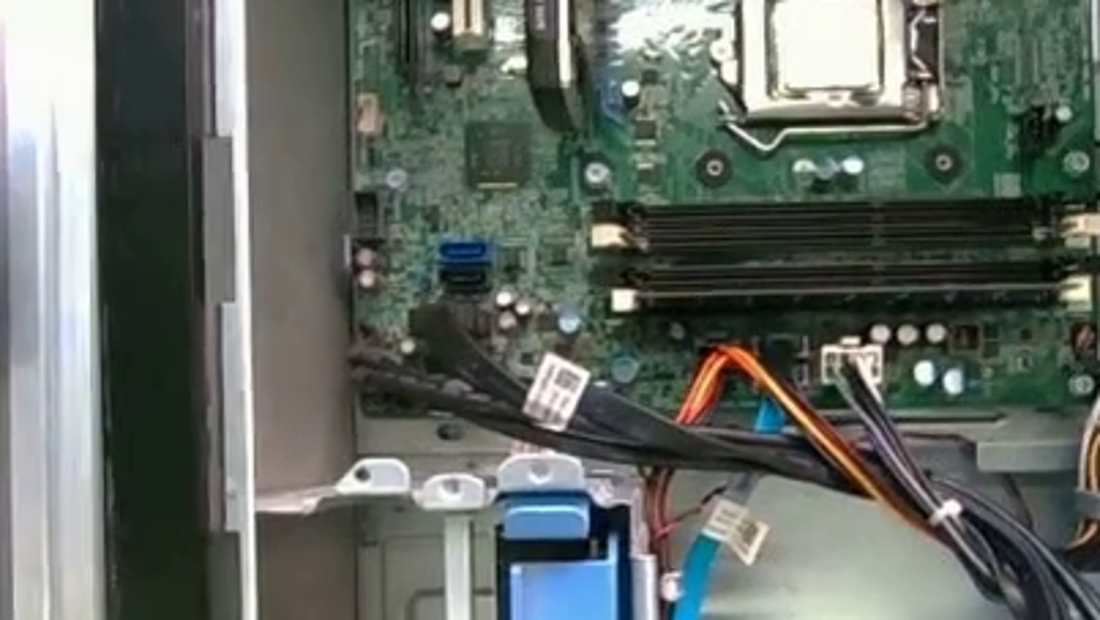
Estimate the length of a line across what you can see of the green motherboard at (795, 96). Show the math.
Real size ≈ 24.2 cm
Endpoints: (356, 96), (1093, 96)
Size in pixels = 1093 − 356 = 737 px
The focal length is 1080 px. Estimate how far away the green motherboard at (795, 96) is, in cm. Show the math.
Depth = focal length × real size / size in pixels = 1080 × 24.2 / 737 = 35.5 cm
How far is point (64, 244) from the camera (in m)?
0.379
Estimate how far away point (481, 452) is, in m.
0.369
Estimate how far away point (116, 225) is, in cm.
20.2
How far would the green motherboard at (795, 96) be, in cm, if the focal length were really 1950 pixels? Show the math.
Depth = focal length × real size / size in pixels = 1950 × 24.2 / 737 = 64.0 cm
